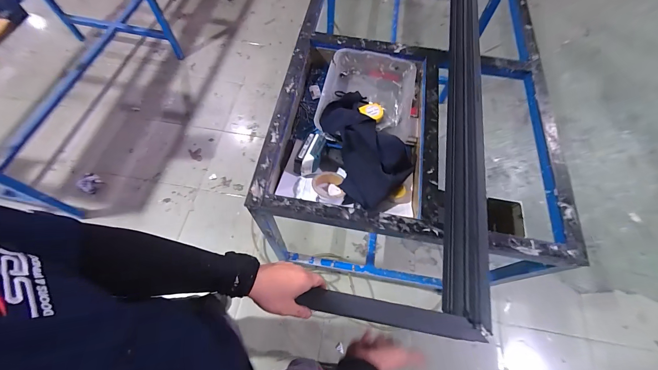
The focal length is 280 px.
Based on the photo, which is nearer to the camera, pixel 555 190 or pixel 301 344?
pixel 555 190

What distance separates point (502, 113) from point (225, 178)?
1867 millimetres

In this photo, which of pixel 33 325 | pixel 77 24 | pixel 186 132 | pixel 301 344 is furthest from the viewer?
pixel 77 24

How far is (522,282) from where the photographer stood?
4.723 ft

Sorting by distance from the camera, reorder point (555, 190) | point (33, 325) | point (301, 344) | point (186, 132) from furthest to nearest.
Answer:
point (186, 132) → point (301, 344) → point (555, 190) → point (33, 325)

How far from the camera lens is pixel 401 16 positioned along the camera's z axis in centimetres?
241.7

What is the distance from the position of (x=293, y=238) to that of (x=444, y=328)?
109.0 centimetres

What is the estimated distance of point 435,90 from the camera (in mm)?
869

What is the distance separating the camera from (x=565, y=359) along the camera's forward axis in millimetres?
1330

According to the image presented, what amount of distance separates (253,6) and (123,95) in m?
1.213

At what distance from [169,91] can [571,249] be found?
222.7cm

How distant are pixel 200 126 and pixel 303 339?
4.534ft

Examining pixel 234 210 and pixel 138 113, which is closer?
pixel 234 210

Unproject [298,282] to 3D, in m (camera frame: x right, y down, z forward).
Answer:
(-0.050, 0.159, 0.463)

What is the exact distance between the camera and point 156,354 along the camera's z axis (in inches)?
10.66

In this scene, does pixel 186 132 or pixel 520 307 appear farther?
pixel 186 132

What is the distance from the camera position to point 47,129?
1757mm

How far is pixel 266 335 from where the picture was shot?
1.290 metres

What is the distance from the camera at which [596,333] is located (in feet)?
4.599

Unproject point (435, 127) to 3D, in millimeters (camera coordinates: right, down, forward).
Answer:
(309, -167, 821)

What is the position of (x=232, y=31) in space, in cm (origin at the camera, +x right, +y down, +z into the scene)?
(-74.9, -119.9, 220.6)

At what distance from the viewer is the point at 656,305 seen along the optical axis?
4.669 ft

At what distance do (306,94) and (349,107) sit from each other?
18.6cm
